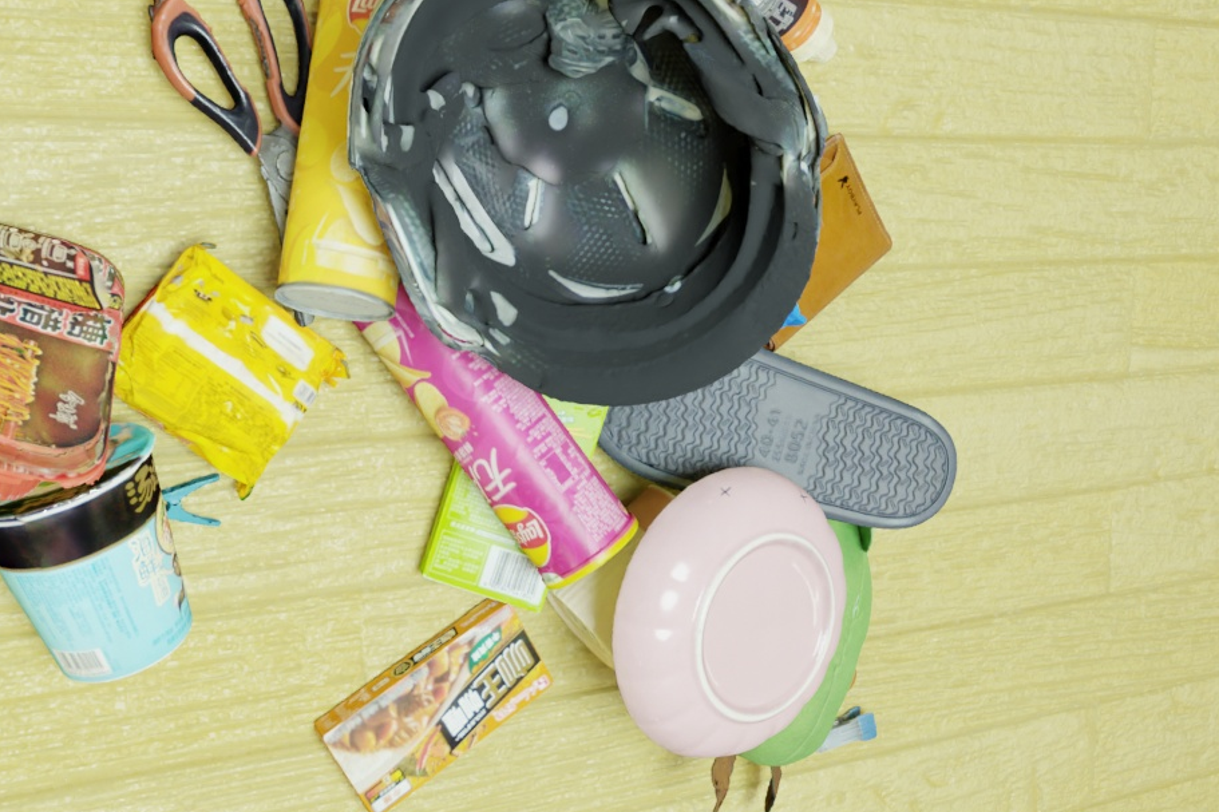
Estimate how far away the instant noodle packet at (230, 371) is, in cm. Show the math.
Opposite edges: (136, 306), (292, 433)
Real size parallel to the image plane ≈ 12.0 cm
Size in the image = √((292 − 136)² + (433 − 306)²) = 201 px
Focal length ≈ 1230 px
Depth = focal length × real size / size in the image = 1230 × 12.0 / 201 = 73.4 cm
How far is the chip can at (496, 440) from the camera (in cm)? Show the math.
Opposite edges: (400, 292), (602, 564)
Real size parallel to the image plane ≈ 21.1 cm
Size in the image = √((602 − 400)² + (564 − 292)²) = 339 px
Depth = focal length × real size / size in the image = 1230 × 21.1 / 339 = 76.6 cm
